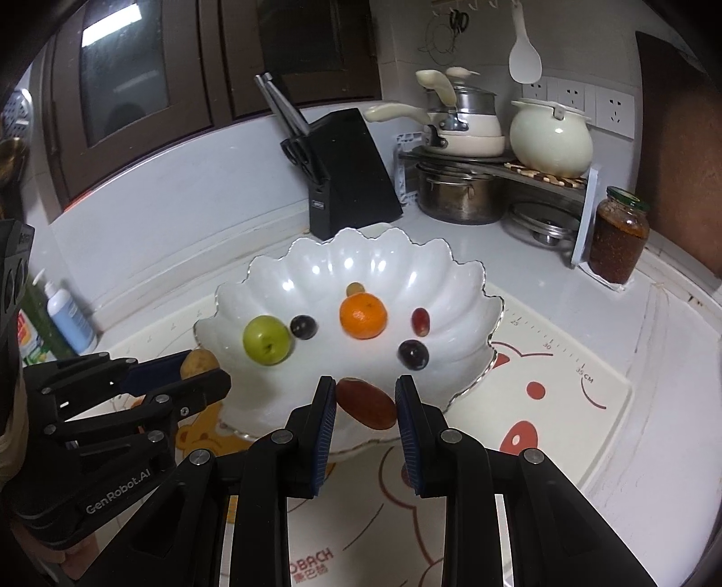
Where along the depth axis is pixel (193, 282), counting from the camera?
[A] 18 inches [B] 65 inches [C] 34 inches
A
Pixel (504, 138) closer than 7 inches to the lens?
[A] No [B] Yes
A
Depth comparison between pixel (284, 400) and pixel (448, 462): which is farther?
[A] pixel (284, 400) [B] pixel (448, 462)
A
How far does pixel (168, 293) lie from the point of view of this shot?
[A] 9 inches [B] 17 inches
B
Where along the depth axis is pixel (393, 387), counting from the camera?
[A] 14 inches [B] 6 inches [C] 9 inches
C
What distance is pixel (224, 256) from the camera at?
[A] 39 inches [B] 9 inches [C] 19 inches [D] 4 inches
C
